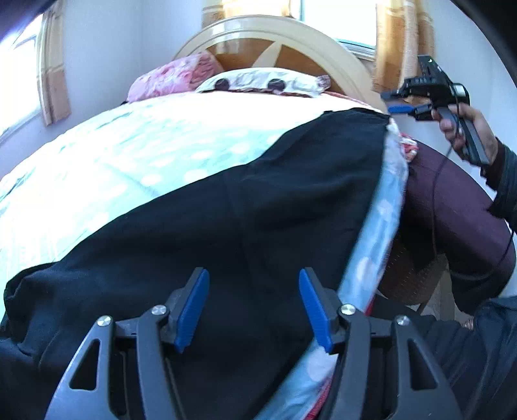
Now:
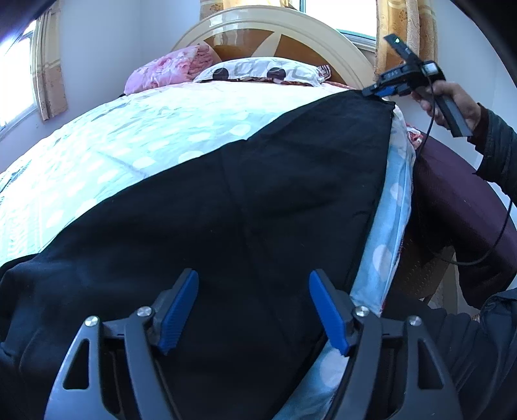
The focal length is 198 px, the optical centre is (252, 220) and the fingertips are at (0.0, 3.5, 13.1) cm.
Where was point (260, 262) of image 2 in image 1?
[255, 274]
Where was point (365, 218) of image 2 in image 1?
[352, 234]
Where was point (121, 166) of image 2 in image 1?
[130, 181]
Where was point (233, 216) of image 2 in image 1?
[234, 229]
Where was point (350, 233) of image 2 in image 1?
[334, 248]
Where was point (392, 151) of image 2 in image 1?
[383, 167]
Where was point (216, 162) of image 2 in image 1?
[219, 181]
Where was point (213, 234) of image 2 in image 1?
[216, 250]
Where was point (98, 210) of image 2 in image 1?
[113, 225]
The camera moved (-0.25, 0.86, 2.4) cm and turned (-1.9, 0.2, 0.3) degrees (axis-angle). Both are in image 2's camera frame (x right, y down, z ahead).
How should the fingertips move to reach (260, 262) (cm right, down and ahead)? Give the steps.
Match in image 1: (255, 274)
Lens distortion: small
Corrected for the turn = (255, 274) rotated by (1.9, -0.2, -0.3) degrees = (255, 267)
Parallax in x = 255 - 260 = -5 px, too small to triangulate
Estimated depth ≈ 11.6 cm
Right of the camera = (x - centre x) * depth / focal length = (260 - 252) * 11.6 / 198 = 0.5 cm
Down from the camera = (y - centre y) * depth / focal length = (262 - 220) * 11.6 / 198 = 2.5 cm
From the fingertips = (right, down, depth) - fingertips = (0.5, 2.5, 11.6) - (0.0, 3.5, 13.1) = (0.5, -1.0, -1.5) cm
Between the fingers? maybe
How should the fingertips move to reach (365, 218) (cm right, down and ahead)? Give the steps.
Match in image 1: (352, 234)
Lens distortion: too large to triangulate
Estimated depth ≈ 14.6 cm
Right of the camera ≈ 9.5 cm
Down from the camera ≈ -0.2 cm
From the fingertips = (right, down, depth) - fingertips = (9.5, -0.2, 14.6) - (0.0, 3.5, 13.1) = (9.5, -3.7, 1.5) cm
Between the fingers? no
